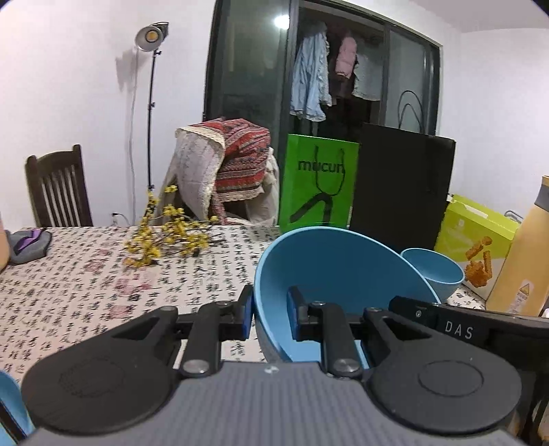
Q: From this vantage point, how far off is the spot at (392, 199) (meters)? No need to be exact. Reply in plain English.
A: 0.6 m from the camera.
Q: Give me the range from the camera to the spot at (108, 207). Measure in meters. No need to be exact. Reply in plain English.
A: Its depth is about 1.5 m.
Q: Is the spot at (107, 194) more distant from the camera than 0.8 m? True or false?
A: true
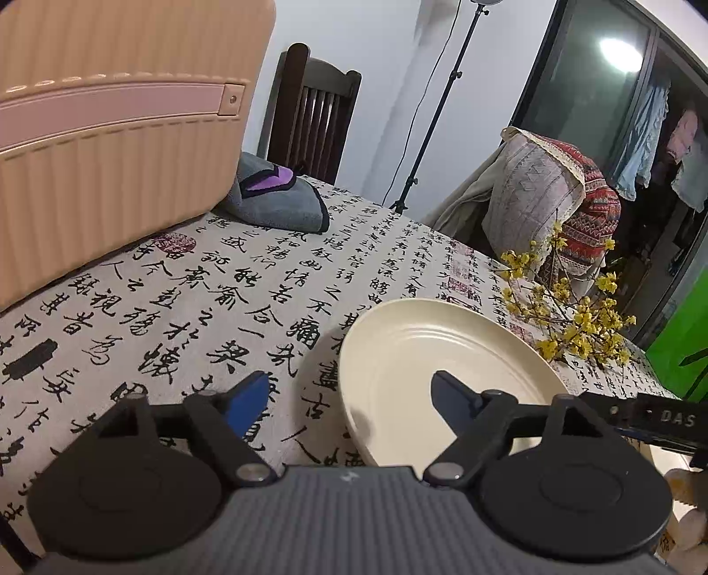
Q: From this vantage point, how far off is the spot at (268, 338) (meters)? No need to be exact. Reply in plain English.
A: 0.2 m from the camera.
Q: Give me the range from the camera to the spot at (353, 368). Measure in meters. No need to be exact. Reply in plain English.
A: Its depth is about 0.2 m.
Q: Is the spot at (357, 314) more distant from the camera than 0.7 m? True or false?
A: false
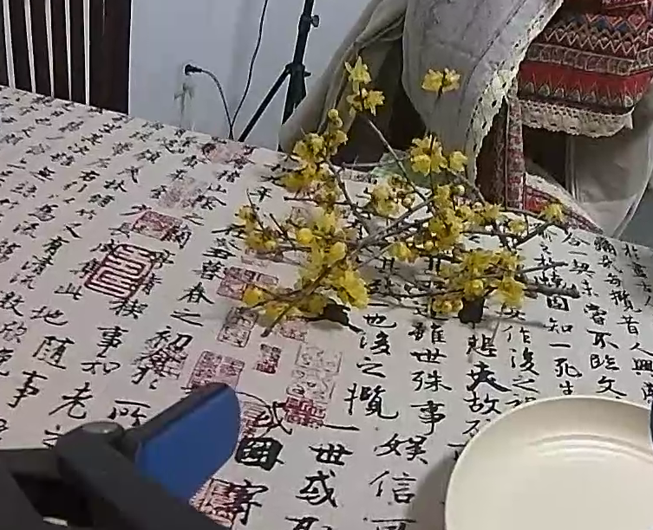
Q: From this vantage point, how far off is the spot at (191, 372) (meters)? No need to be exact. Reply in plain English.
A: 0.4 m from the camera.
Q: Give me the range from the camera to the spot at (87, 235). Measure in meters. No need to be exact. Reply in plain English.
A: Its depth is about 0.5 m.
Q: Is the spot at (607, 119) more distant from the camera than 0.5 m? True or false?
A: true
